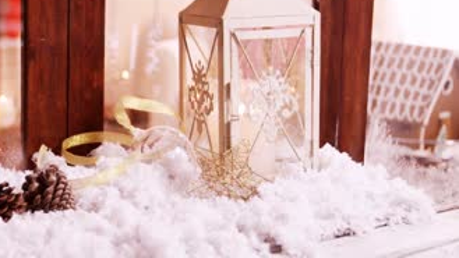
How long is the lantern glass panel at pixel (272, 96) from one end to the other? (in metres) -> around 0.182 metres
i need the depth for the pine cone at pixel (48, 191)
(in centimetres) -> around 132.9 centimetres
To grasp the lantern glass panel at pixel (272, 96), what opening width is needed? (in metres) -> around 0.099 metres
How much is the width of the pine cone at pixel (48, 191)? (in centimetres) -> around 5.3 centimetres
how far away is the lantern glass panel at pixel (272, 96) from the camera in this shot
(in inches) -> around 57.4 inches
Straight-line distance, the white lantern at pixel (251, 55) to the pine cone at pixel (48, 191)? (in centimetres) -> around 30.7 centimetres
